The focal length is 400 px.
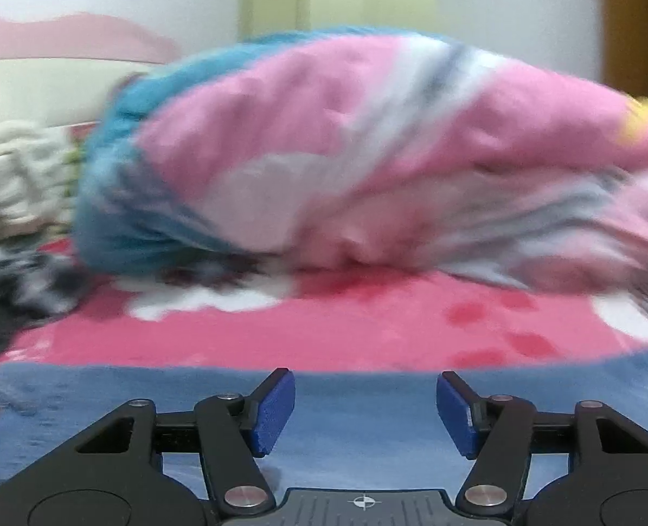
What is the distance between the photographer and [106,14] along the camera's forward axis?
998 mm

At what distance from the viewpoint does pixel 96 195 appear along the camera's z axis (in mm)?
327

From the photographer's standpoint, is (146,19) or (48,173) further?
(146,19)

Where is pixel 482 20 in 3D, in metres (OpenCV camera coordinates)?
(0.922, -1.511, 2.035)

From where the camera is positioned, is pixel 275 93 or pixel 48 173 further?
pixel 48 173

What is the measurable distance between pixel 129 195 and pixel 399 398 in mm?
289

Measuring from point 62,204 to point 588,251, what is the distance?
0.803 meters

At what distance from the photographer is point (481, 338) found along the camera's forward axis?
0.337 meters

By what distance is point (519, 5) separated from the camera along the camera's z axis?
1.934 metres

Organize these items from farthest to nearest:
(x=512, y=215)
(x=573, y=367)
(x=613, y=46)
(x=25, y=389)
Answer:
1. (x=613, y=46)
2. (x=512, y=215)
3. (x=573, y=367)
4. (x=25, y=389)

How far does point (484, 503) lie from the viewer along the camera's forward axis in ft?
0.183

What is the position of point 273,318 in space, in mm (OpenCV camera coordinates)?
(-49, 52, 386)

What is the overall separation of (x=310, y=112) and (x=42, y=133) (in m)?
0.516

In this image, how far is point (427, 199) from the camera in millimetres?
423

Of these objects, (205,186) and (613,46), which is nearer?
(205,186)

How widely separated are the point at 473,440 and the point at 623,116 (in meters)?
0.540

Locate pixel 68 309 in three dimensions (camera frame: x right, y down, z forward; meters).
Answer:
(-0.288, 0.047, 0.388)

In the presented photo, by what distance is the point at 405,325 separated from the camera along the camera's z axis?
1.184 feet

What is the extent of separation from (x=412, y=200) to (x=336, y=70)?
0.157m

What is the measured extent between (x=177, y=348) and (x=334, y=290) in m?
0.179

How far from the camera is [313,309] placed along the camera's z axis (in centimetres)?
40.0

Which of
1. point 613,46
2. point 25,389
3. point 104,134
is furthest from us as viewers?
point 613,46

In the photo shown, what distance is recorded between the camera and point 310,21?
1847 millimetres
